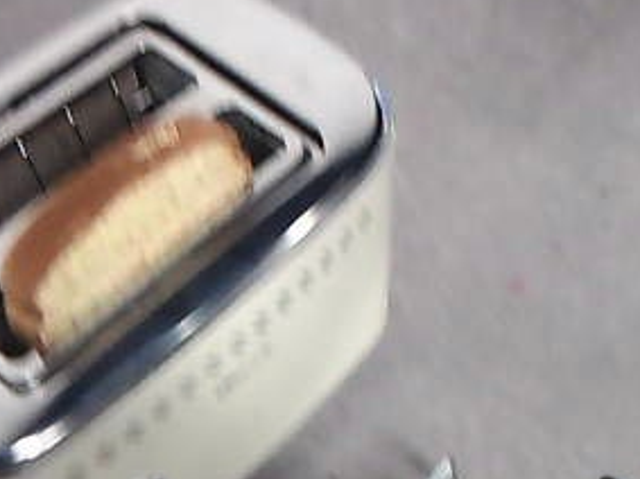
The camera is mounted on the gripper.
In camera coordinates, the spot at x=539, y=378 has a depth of 56 cm.
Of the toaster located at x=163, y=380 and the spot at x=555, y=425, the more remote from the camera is the spot at x=555, y=425.
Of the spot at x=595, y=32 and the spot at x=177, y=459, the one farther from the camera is the spot at x=595, y=32.
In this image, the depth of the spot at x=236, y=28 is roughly 47 cm.
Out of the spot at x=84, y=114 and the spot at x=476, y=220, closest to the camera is the spot at x=84, y=114.
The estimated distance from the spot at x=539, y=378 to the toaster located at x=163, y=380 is 25 cm.
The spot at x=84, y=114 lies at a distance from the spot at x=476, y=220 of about 26 cm.
